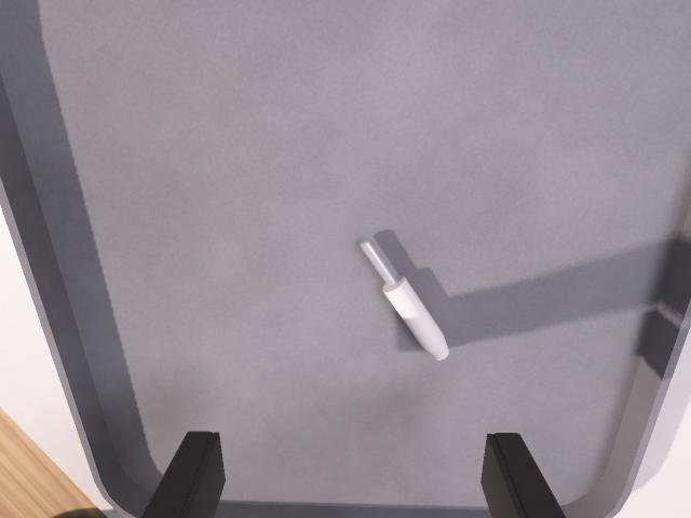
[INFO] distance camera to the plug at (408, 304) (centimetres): 15.1
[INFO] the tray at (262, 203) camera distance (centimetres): 14.7
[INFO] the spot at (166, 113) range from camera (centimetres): 13.6
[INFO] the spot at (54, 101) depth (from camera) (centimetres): 13.6
